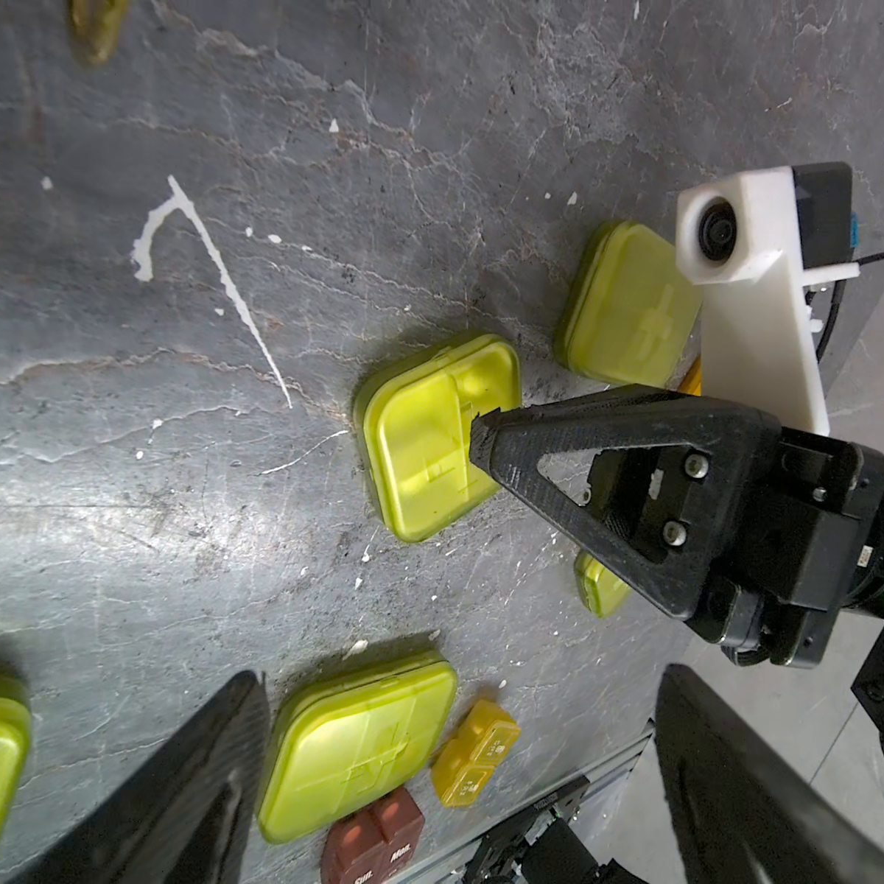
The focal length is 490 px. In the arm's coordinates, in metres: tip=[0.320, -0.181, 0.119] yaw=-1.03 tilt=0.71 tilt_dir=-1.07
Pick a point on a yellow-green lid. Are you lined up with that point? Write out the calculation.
Yellow-green lid: pixel (356, 731)
Spot straight below the gripper: (258, 466)
Offset right in the picture ≈ 0.012 m
Offset up in the picture ≈ -0.129 m
Picture right, in the arm's axes = (cos(yaw), sin(yaw)) = (cos(-1.03), sin(-1.03)) = (0.515, -0.857)
Picture up, in the arm's axes = (-sin(yaw), cos(yaw)) = (0.857, 0.515)
Move = offset right · picture right + offset up · picture up = 0.012 · (0.515, -0.857) + (-0.129) · (0.857, 0.515) = (-0.104, -0.077) m
Goal = tip + move = (0.320, -0.181) + (-0.104, -0.077) = (0.216, -0.258) m
Distance to move = √((-0.104)² + (-0.077)²) = 0.129 m
Lined up (within 0.02 m)? 0.129 ≥ 0.02, so no
